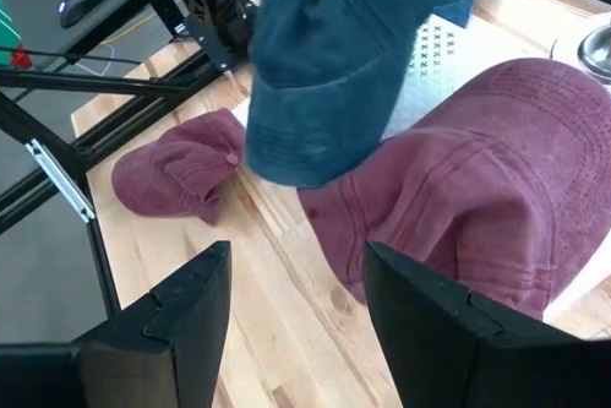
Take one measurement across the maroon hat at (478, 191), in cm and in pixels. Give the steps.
Physical size ≈ 14.8 cm
Opposite edges: (429, 114), (549, 300)
Apparent size = √((549 − 429)² + (300 − 114)²) = 221 px
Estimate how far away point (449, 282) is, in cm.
7.8
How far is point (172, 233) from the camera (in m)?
0.557
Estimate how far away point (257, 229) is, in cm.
50.9
